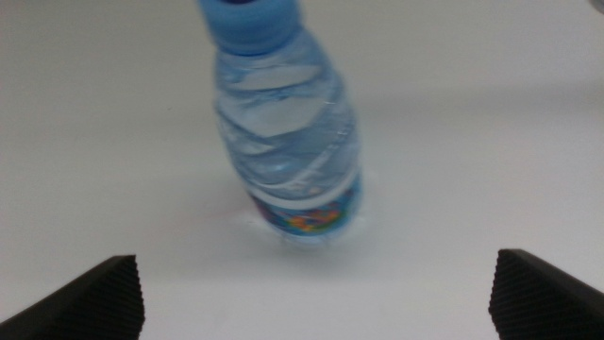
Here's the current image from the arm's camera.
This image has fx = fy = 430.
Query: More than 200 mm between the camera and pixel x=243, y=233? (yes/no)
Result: yes
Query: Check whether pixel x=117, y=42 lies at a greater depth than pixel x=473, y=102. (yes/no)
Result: yes
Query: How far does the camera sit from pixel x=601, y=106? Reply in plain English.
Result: The distance from the camera to pixel x=601, y=106 is 274 mm.
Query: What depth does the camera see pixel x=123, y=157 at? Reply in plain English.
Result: From the viewpoint of this photo, pixel x=123, y=157 is 301 mm away.
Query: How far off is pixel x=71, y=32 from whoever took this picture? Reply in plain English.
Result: Pixel x=71, y=32 is at a depth of 375 mm.
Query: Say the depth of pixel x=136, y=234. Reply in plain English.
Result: The camera depth at pixel x=136, y=234 is 270 mm.
